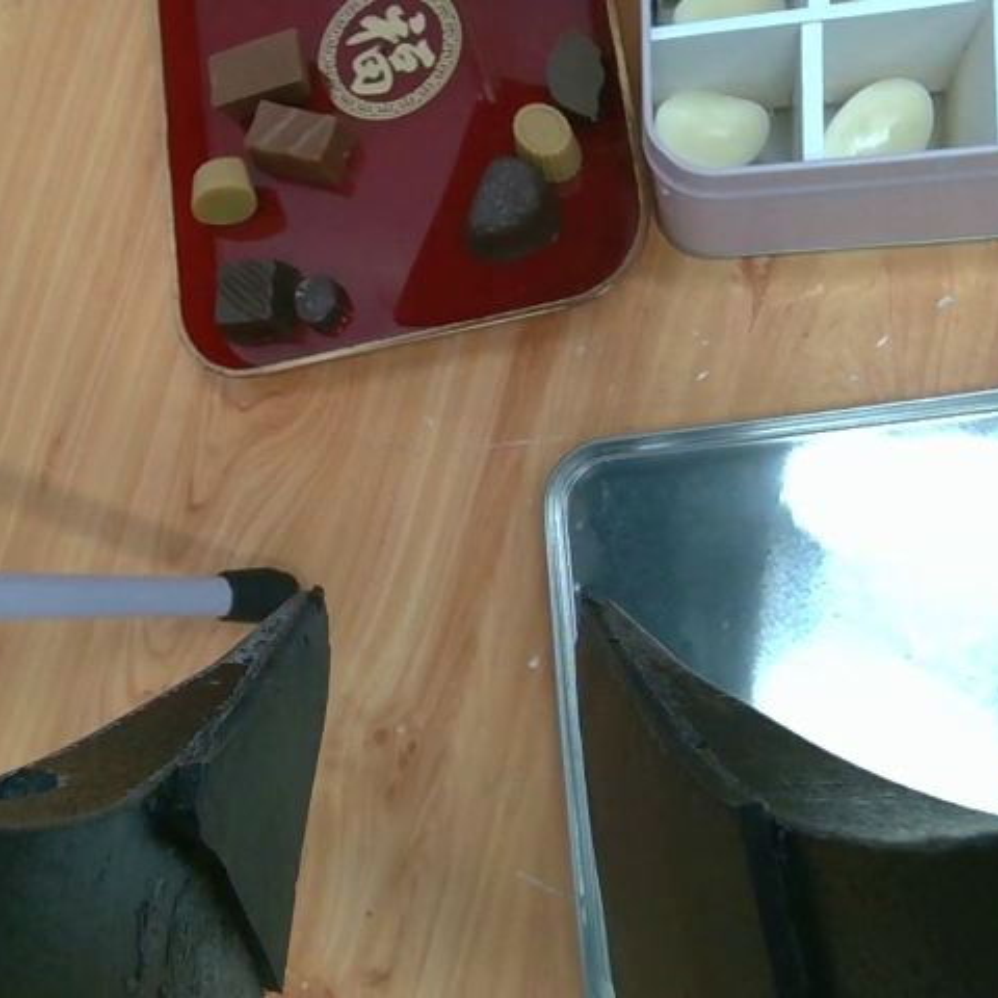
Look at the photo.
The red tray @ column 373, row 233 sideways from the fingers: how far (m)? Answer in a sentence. Centering the tool tip on the red tray calls for a sideways translation of 0.030 meters to the left.
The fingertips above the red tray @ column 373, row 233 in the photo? No.
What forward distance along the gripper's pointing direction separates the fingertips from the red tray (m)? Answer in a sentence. Depth-wise, along the approach, the red tray lies in front of the fingers by 0.199 meters.
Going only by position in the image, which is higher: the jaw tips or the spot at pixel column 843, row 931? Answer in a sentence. The jaw tips are higher in the image.
